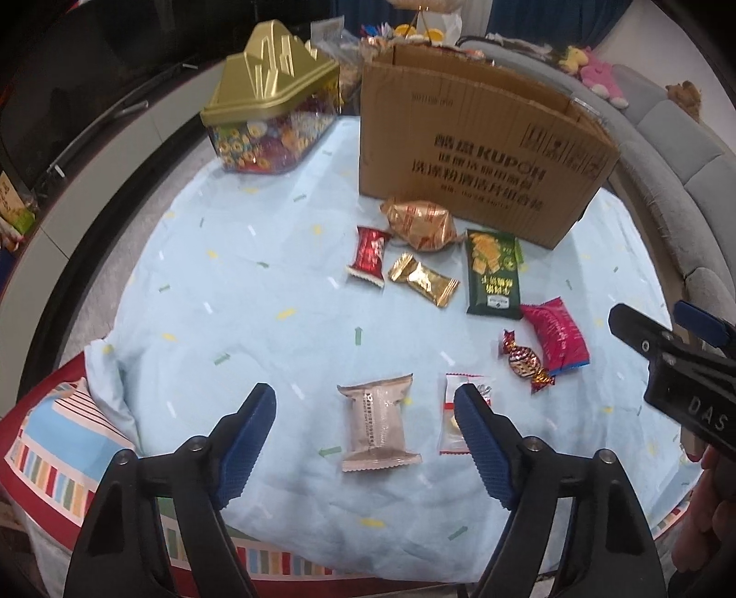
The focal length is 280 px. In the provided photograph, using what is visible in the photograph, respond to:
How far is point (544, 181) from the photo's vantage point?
0.199 meters

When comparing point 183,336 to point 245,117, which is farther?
point 245,117

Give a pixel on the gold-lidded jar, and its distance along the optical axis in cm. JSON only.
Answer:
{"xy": [272, 124], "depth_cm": 25.2}

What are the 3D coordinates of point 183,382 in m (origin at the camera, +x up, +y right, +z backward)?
(-0.058, -0.152, -0.197)

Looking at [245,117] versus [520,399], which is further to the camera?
[245,117]

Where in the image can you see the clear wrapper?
[449, 418]

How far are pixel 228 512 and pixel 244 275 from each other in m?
0.205

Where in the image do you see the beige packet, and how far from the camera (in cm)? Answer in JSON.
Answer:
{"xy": [378, 422], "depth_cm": 16.6}

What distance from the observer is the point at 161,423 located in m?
0.179

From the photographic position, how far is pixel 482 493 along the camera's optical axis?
6.49 inches

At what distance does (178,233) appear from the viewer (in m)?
0.269

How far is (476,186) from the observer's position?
0.775ft

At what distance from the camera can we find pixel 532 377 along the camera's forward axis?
0.665 feet

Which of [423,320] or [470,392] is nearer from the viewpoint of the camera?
[470,392]

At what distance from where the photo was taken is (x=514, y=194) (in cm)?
22.6

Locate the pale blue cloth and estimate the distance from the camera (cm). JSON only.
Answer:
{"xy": [239, 331], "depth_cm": 22.0}

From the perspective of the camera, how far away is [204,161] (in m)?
1.035

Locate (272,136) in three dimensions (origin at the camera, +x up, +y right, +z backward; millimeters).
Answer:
(203, -106, -268)

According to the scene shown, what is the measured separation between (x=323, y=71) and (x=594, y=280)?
0.442m

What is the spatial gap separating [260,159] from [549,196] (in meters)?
0.325

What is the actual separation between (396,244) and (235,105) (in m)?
0.244
